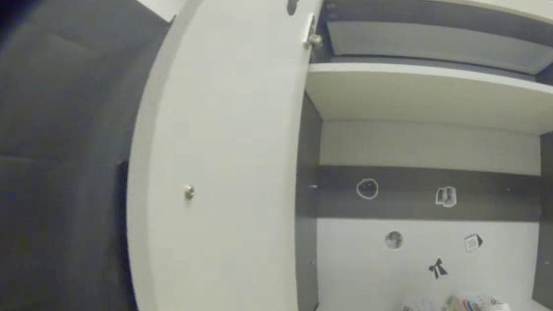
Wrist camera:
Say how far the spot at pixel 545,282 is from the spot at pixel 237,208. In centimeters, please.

Around 66.6 centimeters.

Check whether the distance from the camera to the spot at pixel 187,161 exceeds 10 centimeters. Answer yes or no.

Yes

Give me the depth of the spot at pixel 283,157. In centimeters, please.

I'd estimate 38.9 centimeters.

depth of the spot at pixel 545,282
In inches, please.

I'd estimate 16.9 inches.

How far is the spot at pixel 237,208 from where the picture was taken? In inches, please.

About 10.0 inches.

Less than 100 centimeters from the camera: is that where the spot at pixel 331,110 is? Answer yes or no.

Yes

